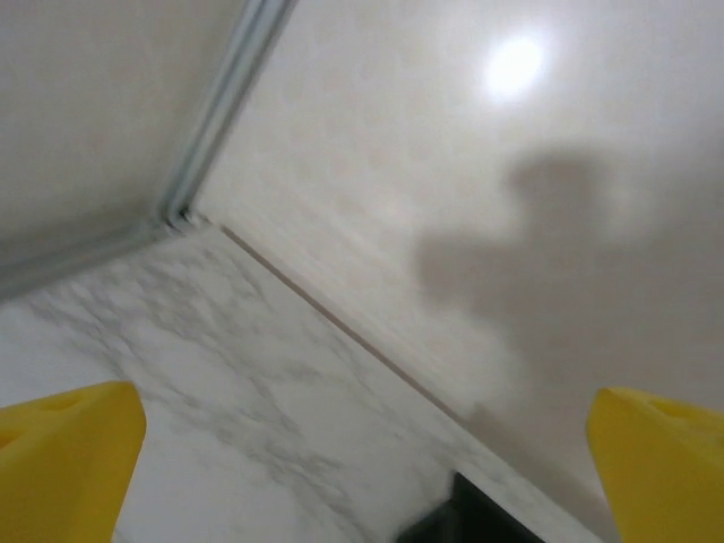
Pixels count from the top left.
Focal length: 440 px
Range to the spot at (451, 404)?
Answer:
56.4 cm
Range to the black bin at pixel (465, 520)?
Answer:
33.3 cm
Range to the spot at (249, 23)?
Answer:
45.1 cm
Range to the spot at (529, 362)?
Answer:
51.1 cm
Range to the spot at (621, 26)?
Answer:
37.5 cm
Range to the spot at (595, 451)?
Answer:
9.2 cm
